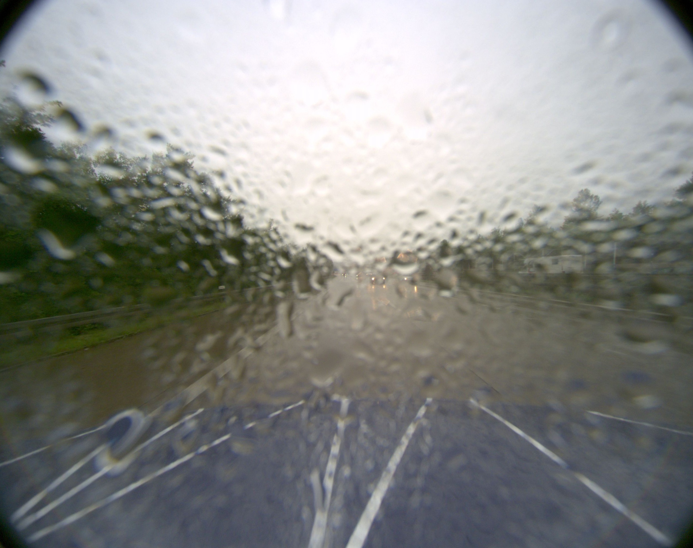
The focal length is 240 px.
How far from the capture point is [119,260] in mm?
12665

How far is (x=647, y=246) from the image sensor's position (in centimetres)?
2927

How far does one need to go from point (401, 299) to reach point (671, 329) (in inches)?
373

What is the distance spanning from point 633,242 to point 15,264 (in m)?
53.1

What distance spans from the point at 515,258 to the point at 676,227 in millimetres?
26364

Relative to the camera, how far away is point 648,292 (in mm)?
8720

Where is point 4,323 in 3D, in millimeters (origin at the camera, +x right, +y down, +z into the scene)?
(-9997, 1372, 7092)

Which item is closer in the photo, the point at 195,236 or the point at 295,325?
the point at 295,325

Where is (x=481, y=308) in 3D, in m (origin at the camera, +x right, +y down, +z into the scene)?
(5.42, 1.27, 9.91)

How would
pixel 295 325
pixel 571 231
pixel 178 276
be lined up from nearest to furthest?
pixel 295 325
pixel 178 276
pixel 571 231

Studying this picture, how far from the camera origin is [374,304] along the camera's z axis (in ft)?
40.4

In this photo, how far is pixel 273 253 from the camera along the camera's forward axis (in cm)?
3321

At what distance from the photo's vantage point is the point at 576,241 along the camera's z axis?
3896 cm

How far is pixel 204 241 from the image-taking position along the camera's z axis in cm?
1810

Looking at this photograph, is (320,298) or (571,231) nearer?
(320,298)

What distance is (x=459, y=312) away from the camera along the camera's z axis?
904cm

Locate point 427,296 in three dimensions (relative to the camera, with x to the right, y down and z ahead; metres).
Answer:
(4.96, 1.23, 15.11)

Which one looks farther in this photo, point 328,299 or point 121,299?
point 328,299

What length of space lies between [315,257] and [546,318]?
208 ft

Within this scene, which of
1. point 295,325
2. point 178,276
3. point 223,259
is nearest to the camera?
point 295,325

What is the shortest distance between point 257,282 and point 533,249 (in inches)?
2039

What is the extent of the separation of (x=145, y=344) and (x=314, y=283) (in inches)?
1263

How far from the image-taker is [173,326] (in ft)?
25.8
